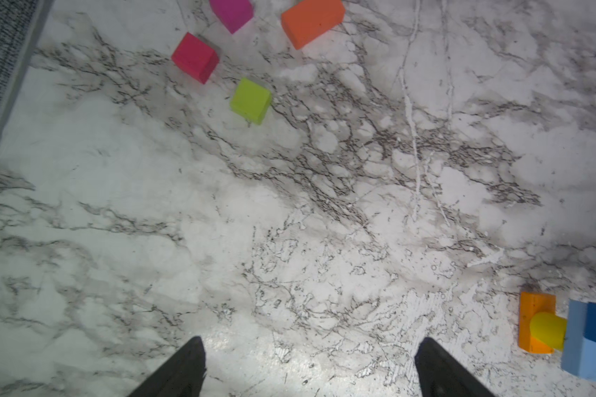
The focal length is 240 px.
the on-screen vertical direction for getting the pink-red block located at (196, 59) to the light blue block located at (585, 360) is down
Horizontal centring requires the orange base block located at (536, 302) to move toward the left.
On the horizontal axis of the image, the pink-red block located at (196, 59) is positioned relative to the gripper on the left.
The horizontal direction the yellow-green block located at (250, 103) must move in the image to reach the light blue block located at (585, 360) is right.
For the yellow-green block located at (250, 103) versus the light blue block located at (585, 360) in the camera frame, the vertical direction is up.
